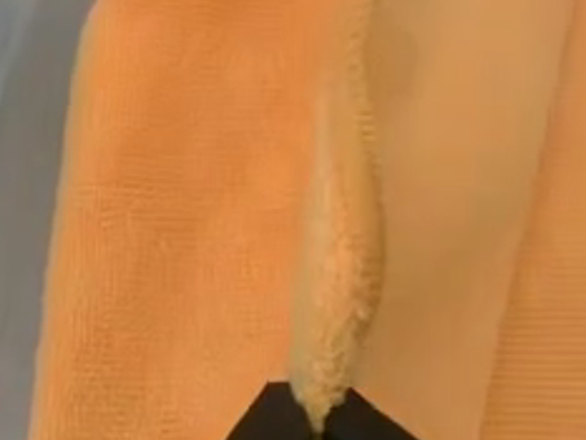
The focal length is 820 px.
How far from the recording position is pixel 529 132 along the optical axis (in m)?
0.189

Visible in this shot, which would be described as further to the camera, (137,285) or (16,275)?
(16,275)

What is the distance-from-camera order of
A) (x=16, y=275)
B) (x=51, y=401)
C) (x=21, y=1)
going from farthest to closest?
1. (x=21, y=1)
2. (x=16, y=275)
3. (x=51, y=401)

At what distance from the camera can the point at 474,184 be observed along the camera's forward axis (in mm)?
181

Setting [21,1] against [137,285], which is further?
[21,1]

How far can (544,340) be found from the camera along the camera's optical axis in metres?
0.175

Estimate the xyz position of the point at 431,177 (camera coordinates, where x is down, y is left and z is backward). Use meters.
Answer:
(-0.009, -0.029, -0.176)

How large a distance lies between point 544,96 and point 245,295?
0.268 feet

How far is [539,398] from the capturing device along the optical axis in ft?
0.562

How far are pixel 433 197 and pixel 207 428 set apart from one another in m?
0.070

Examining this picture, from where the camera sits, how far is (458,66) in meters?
0.189

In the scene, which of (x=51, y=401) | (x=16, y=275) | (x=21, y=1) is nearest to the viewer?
(x=51, y=401)

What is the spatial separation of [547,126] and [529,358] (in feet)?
0.177

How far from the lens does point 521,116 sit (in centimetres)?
18.9

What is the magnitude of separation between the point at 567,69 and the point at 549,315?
0.060m

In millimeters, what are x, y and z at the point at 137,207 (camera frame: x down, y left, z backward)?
(-3, 38, -195)

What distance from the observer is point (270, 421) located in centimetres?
9.0

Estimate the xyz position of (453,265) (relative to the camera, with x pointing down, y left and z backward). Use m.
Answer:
(0.010, -0.033, -0.173)

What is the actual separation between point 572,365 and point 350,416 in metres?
0.096

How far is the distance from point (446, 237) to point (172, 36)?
0.292ft

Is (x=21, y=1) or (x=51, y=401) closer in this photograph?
(x=51, y=401)

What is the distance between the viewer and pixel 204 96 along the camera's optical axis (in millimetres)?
207

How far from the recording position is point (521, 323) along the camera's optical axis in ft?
0.582
